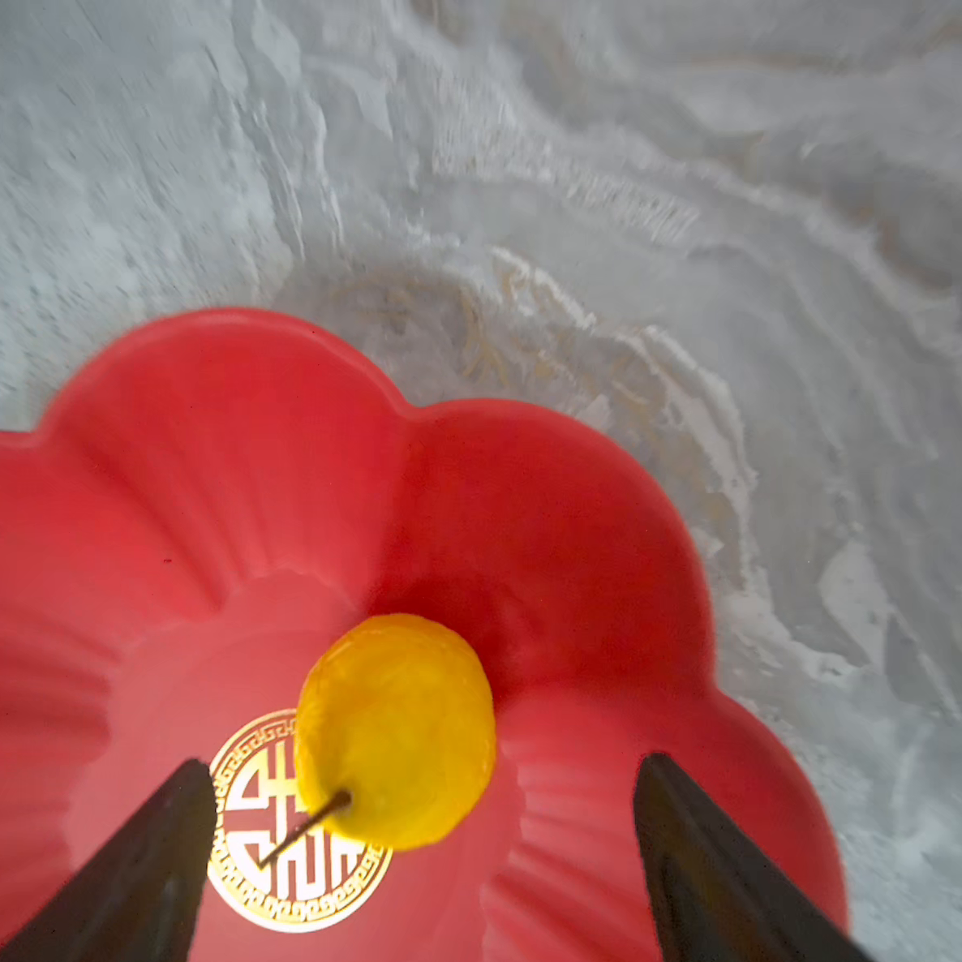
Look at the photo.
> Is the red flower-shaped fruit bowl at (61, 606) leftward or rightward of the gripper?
left
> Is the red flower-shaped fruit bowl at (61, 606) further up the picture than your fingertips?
yes
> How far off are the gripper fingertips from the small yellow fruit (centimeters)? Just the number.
2.5
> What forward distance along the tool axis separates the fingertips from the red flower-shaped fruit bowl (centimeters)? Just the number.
6.2
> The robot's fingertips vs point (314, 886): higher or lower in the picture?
higher
